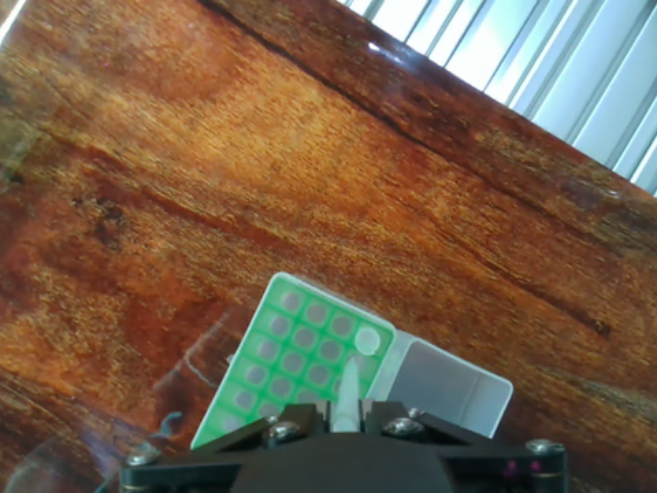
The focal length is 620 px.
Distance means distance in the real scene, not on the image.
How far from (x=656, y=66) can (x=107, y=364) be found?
52.8cm

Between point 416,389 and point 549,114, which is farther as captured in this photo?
point 549,114

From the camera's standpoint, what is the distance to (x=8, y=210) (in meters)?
0.532

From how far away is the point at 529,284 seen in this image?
1.694ft

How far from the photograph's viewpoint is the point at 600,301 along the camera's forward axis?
1.687 ft

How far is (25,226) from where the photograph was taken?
20.90 inches

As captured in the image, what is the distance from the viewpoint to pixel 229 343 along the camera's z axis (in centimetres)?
52.3

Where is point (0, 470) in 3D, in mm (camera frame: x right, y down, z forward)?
(-271, 185, 527)

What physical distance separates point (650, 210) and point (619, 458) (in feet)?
0.687

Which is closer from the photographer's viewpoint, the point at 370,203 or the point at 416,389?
the point at 416,389

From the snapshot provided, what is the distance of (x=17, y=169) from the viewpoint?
0.532 metres

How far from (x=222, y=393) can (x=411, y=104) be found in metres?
0.286

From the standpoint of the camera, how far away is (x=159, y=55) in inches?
20.89

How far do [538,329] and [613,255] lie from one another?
0.293 feet

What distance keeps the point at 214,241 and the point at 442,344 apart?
21.1cm

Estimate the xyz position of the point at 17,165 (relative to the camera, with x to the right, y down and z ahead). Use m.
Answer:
(-0.261, -0.068, 0.532)

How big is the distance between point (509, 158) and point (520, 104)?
1.86 inches

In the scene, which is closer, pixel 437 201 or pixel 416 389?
pixel 416 389

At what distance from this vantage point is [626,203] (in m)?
0.516

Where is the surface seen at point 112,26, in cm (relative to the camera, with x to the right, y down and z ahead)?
(-18.2, -18.6, 53.2)

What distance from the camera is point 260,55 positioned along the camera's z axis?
1.732 ft
